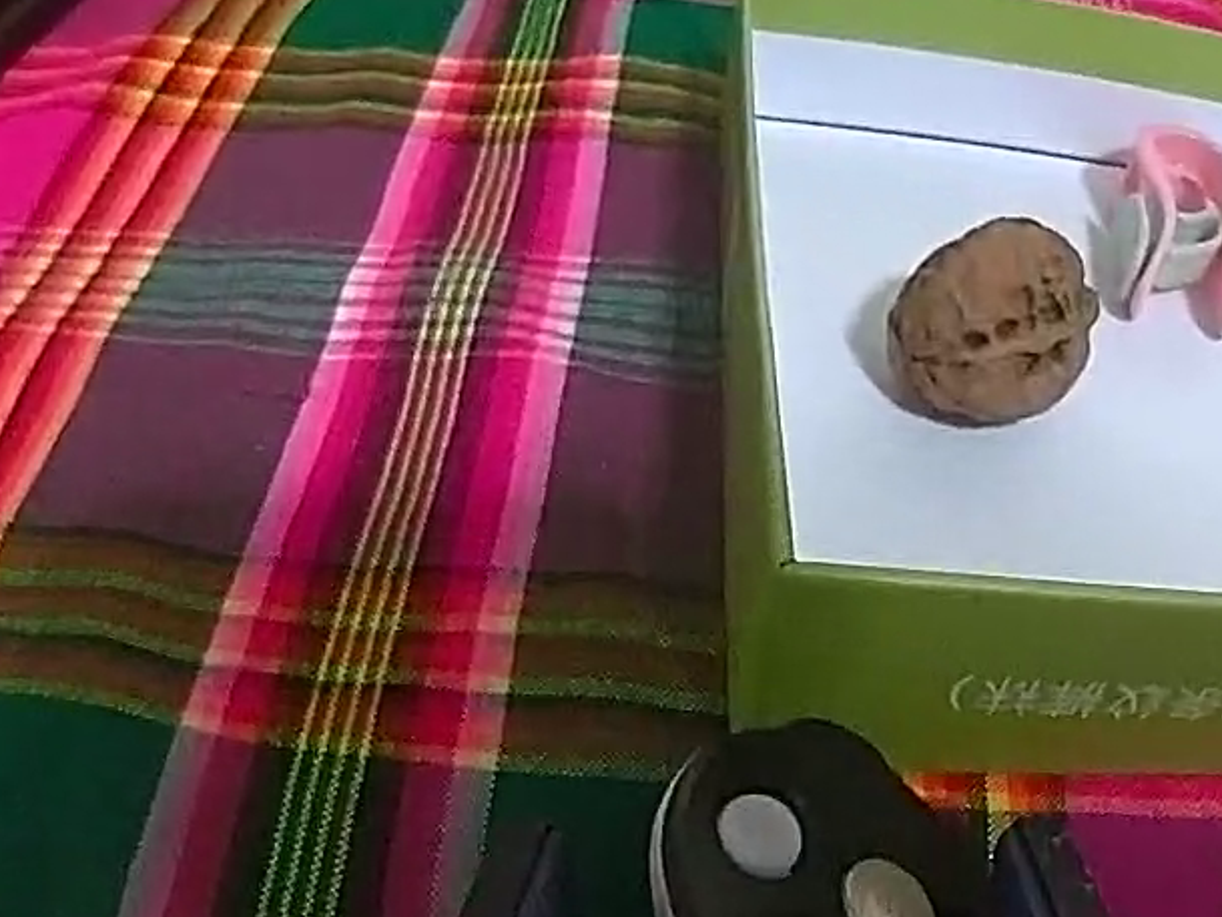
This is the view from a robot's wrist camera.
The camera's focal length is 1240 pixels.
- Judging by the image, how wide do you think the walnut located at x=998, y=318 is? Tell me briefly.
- Just about 2.9 centimetres.
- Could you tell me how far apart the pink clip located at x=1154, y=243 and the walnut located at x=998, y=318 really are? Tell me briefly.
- I get 5.5 centimetres.
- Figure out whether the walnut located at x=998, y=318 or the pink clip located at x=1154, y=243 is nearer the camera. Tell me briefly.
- Pretty sure it's the walnut.
